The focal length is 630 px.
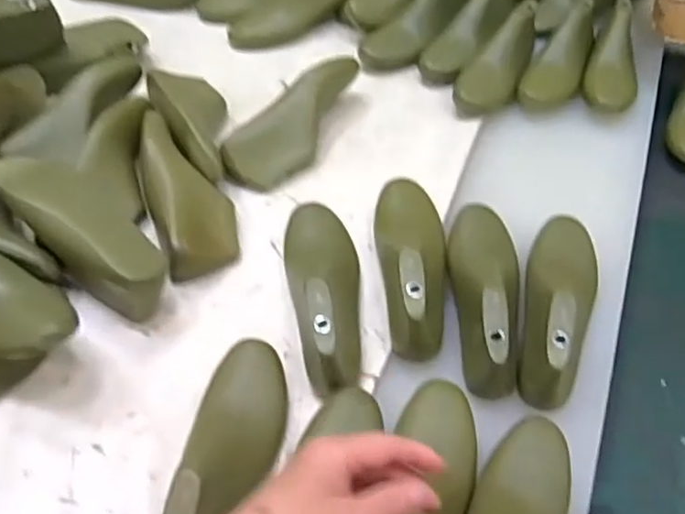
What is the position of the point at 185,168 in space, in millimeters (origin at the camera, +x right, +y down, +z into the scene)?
(-185, -106, 780)

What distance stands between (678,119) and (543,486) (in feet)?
2.107

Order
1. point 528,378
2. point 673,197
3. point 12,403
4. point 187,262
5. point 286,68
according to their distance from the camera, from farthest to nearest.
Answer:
point 286,68
point 673,197
point 187,262
point 12,403
point 528,378

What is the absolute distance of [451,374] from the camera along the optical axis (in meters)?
0.644

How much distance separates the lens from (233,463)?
0.528 m

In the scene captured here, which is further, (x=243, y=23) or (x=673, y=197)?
(x=243, y=23)

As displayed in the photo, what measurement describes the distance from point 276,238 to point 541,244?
0.317 meters

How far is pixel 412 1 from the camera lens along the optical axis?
0.989 meters

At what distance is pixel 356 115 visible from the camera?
90.6 cm

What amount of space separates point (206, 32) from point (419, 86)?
373 millimetres

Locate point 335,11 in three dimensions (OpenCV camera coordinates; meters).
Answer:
(-0.007, -0.412, 1.066)

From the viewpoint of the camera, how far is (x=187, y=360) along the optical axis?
66.9 centimetres

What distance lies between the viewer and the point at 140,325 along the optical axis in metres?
0.700

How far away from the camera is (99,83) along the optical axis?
34.90 inches

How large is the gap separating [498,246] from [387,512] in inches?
16.89

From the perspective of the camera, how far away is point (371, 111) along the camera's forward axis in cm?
91.4

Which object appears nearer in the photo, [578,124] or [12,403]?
[12,403]

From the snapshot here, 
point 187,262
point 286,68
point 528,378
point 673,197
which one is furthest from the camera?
point 286,68

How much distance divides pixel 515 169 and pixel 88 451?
611mm

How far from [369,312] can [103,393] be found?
0.922 ft

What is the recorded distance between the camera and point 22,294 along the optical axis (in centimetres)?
62.6

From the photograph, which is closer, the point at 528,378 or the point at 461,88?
the point at 528,378

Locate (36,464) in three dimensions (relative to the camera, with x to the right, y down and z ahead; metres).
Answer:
(-0.278, 0.192, 0.607)
